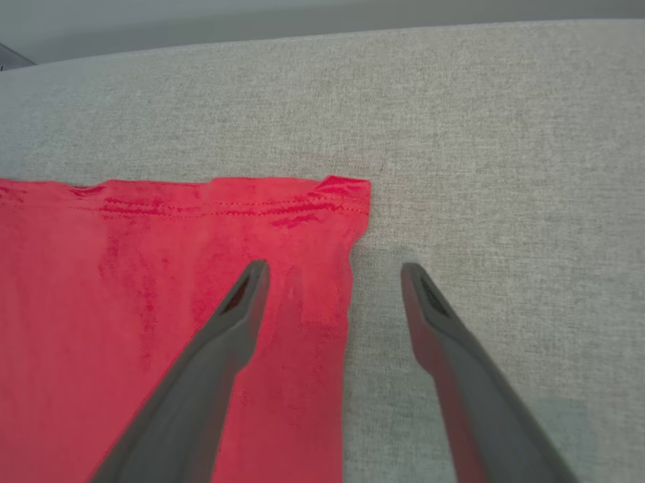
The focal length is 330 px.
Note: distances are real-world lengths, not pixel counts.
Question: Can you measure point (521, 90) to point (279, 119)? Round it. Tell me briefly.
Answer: Approximately 12 centimetres.

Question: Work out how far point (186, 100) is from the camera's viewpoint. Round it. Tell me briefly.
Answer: Estimated at 18 centimetres.

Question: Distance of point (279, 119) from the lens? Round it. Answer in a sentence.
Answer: The camera is 17 centimetres from point (279, 119).

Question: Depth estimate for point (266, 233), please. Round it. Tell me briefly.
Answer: Around 15 centimetres.

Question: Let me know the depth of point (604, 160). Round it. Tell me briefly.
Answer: Roughly 14 centimetres from the viewpoint.

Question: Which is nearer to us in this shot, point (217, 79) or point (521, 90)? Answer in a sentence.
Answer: Point (521, 90) is nearer.

